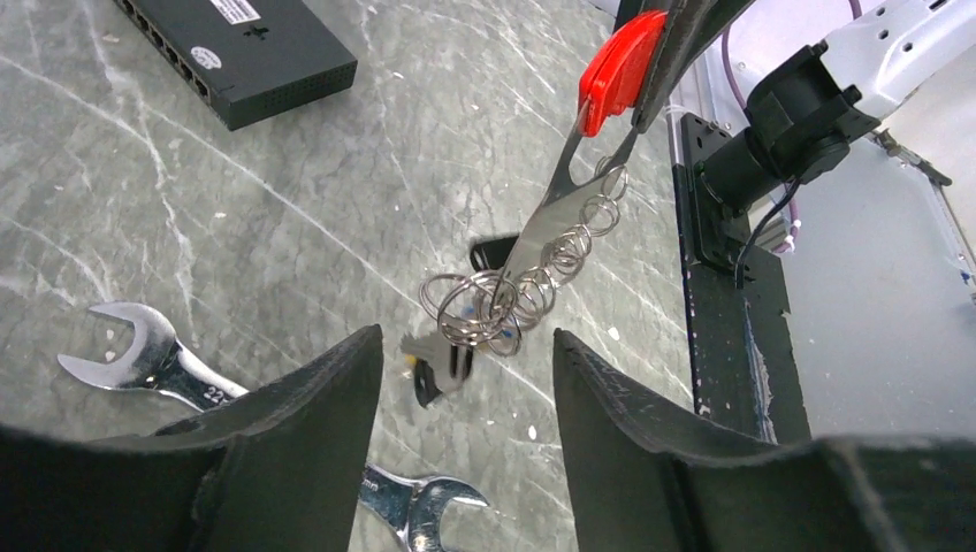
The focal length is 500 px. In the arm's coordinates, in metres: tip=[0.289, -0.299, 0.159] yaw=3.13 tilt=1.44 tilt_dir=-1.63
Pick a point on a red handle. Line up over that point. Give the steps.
Red handle: pixel (611, 79)
Spot straight below the gripper: (466, 337)
Error right in the picture: about 0.009 m
Error up in the picture: about 0.038 m
Picture right, in the arm's axes = (cos(yaw), sin(yaw)) = (cos(3.13), sin(3.13)) = (-1.000, 0.012)
Picture up, in the arm's axes = (-sin(yaw), cos(yaw)) = (-0.012, -1.000)
Move = error right * picture right + error up * picture up = 0.009 * (-1.000, 0.012) + 0.038 * (-0.012, -1.000) = (-0.009, -0.038) m
New position = tip + move = (0.289, -0.299) + (-0.009, -0.038) = (0.280, -0.337) m
Length of the move = sqrt((-0.009)^2 + (-0.038)^2) = 0.039 m
Lined up already (within 0.02 m)? 0.039 >= 0.02, so no
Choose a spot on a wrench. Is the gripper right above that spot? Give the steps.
Wrench: pixel (157, 367)
Spot straight below the gripper: (466, 337)
Error right in the picture: about -0.107 m
Error up in the picture: about 0.021 m (as if seen from straight overhead; perspective puts the point's pixel below the landing spot)
Picture right, in the arm's axes = (cos(yaw), sin(yaw)) = (cos(3.13), sin(3.13)) = (-1.000, 0.012)
Picture up, in the arm's axes = (-sin(yaw), cos(yaw)) = (-0.012, -1.000)
Move = error right * picture right + error up * picture up = -0.107 * (-1.000, 0.012) + 0.021 * (-0.012, -1.000) = (0.107, -0.022) m
New position = tip + move = (0.289, -0.299) + (0.107, -0.022) = (0.396, -0.321) m
Length of the move = sqrt(0.107^2 + (-0.022)^2) = 0.109 m
Lined up (within 0.02 m)? 0.109 >= 0.02, so no
